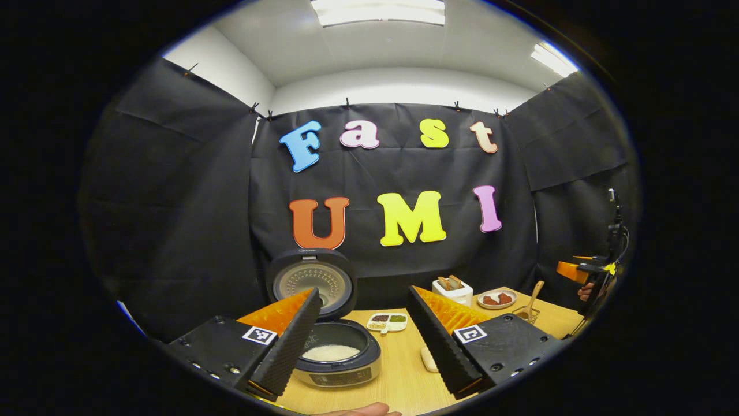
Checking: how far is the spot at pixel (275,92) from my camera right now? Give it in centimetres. The distance from the camera to the spot at pixel (275,92) is 142.7 cm.
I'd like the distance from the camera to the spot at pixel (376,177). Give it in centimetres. Seen from the camera, the spot at pixel (376,177) lies at a depth of 90.0 cm.
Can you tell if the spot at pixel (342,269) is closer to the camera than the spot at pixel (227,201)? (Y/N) Y
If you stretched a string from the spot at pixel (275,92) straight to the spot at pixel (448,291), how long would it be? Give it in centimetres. The vector from the spot at pixel (275,92) to the spot at pixel (448,291) has a length of 238.6 cm.
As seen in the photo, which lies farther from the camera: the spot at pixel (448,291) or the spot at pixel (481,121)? Of the spot at pixel (448,291) and the spot at pixel (481,121), the more remote from the camera is the spot at pixel (481,121).
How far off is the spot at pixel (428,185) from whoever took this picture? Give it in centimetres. The distance between the lens and the spot at pixel (428,185) is 89.1 cm.
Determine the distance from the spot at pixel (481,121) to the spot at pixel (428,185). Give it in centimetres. A straight line from the spot at pixel (481,121) to the spot at pixel (428,185) would be 72.7 cm long.
